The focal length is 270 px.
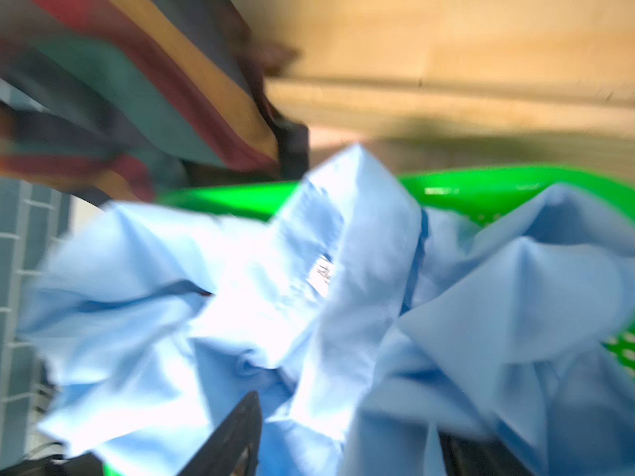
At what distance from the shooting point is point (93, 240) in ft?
0.71

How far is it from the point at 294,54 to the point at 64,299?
29.5cm

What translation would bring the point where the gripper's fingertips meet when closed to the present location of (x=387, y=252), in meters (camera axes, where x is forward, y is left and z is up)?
(0.040, -0.026, 0.046)

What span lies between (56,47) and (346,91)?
0.20 metres

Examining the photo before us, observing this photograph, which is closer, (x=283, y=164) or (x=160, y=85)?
(x=160, y=85)

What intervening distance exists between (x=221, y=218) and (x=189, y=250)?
3.6cm

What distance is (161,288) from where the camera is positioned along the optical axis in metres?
0.23

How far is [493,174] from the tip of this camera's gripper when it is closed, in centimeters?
12.2

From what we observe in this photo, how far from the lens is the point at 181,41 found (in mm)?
224

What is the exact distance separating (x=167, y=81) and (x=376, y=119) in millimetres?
168

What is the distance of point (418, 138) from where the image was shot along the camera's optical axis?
221mm

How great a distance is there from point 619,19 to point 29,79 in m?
0.39

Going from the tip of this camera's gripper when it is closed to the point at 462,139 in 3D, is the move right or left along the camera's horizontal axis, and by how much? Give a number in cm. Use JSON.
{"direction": "right", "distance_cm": 10.2}

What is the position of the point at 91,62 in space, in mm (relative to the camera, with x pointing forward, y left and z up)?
(211, 159, 116)

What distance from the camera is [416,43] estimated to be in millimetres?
232

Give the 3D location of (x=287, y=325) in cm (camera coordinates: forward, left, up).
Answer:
(15.6, 1.7, -4.8)

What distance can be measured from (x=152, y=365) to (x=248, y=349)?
0.232 ft

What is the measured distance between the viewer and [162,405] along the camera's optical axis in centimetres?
18.5

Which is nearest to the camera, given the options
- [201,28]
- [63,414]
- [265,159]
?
[63,414]

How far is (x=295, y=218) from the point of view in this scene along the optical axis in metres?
0.15

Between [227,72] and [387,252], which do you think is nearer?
[387,252]

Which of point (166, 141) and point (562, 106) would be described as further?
point (166, 141)

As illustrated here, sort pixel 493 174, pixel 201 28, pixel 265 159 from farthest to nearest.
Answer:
pixel 265 159, pixel 201 28, pixel 493 174

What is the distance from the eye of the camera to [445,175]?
143mm

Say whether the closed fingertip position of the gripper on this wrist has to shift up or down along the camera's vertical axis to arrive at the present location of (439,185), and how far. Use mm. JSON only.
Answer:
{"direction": "up", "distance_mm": 81}

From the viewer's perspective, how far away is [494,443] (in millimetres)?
62

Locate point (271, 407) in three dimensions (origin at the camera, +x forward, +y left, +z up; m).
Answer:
(0.172, 0.028, -0.101)
